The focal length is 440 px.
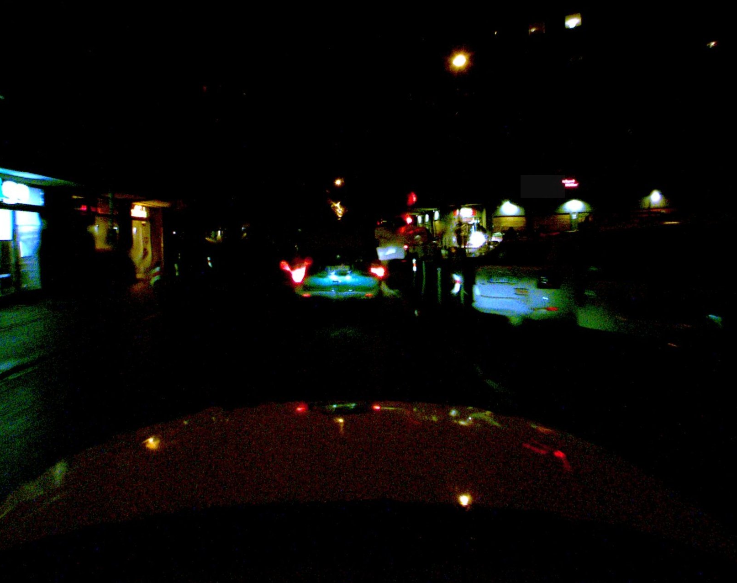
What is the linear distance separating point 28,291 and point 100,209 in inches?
158

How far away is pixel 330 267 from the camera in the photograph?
884cm

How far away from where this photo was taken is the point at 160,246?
18.9m

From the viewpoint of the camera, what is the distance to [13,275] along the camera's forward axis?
33.5 ft

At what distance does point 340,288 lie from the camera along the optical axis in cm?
877

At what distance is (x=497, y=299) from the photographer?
6861 millimetres

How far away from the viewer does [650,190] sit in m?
25.5

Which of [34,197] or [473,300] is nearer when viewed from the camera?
[473,300]

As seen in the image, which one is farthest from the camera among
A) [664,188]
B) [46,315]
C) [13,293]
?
[664,188]

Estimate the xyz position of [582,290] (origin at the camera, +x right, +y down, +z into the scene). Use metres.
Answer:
(2.07, -0.03, 4.54)

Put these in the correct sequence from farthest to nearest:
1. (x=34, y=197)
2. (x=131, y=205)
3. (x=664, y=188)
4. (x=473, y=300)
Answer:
(x=664, y=188) → (x=131, y=205) → (x=34, y=197) → (x=473, y=300)

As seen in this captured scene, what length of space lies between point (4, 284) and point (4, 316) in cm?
214

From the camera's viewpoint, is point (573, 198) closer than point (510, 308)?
No

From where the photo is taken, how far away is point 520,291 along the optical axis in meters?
6.61

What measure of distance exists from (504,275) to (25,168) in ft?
32.9

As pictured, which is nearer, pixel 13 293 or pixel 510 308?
pixel 510 308

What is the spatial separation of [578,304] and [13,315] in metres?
9.99

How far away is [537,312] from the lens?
6.42 meters

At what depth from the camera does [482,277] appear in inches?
299

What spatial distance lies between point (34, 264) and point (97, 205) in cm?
314

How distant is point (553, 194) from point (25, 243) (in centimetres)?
3003

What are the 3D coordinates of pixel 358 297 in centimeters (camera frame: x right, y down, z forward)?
(-22, 11, 890)

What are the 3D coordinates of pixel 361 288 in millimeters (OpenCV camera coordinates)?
(-146, -67, 8844)
